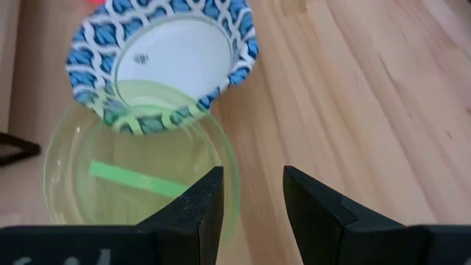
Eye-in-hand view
Query: To get the translucent green plastic plate located at (140,173) centred in the shot as soon as possible, should the camera turn left or right?
Result: left
Query: Would the right arm have the shorter reach to the translucent green plastic plate located at (140,173), if arms stood at the photo's left and right edges?
Result: no
